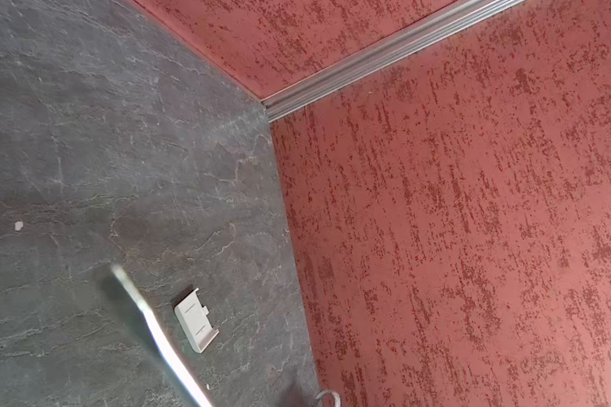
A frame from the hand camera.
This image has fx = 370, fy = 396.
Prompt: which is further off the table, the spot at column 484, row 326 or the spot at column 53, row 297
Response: the spot at column 484, row 326

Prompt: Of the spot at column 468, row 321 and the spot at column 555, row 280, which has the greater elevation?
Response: the spot at column 555, row 280

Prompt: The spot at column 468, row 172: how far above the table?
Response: approximately 321 mm

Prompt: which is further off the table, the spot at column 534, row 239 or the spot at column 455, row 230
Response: the spot at column 534, row 239

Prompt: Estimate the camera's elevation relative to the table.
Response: approximately 301 mm

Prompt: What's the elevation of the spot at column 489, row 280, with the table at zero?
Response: approximately 307 mm

